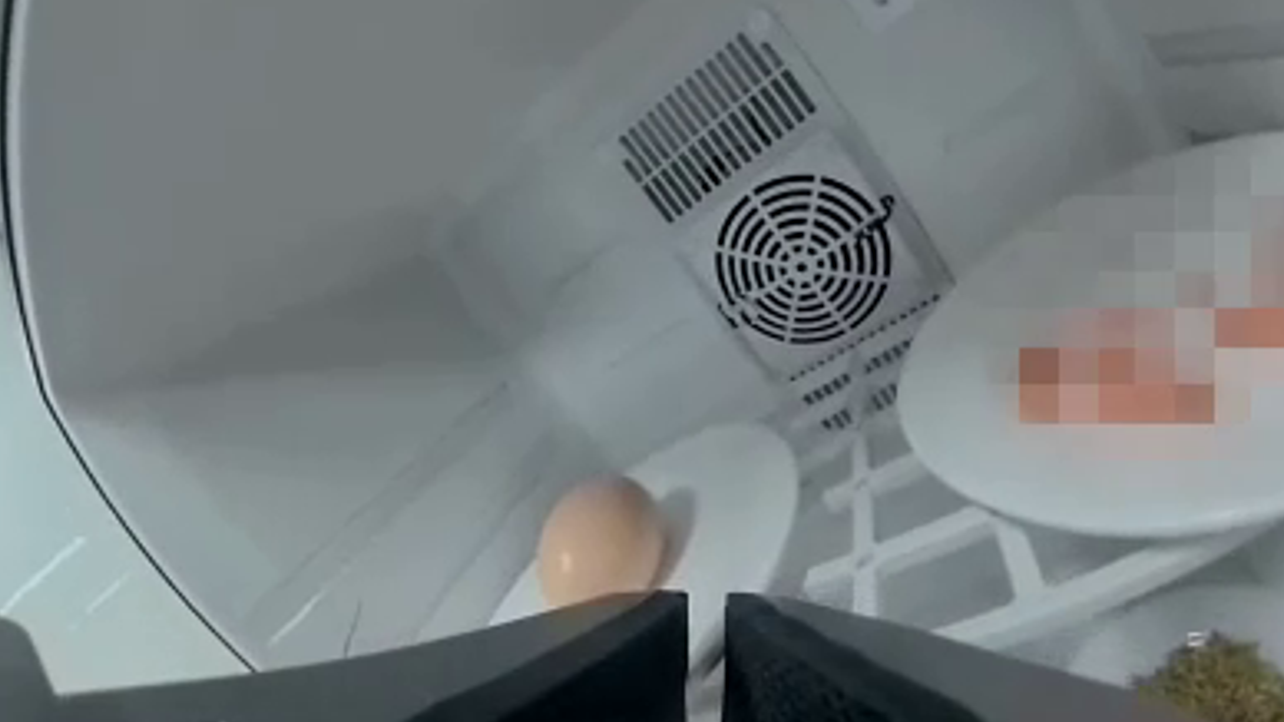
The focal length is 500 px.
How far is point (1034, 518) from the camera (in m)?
0.078
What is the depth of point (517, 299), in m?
0.277
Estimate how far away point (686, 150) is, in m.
0.220
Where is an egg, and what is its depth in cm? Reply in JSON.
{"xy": [600, 541], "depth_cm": 15.1}
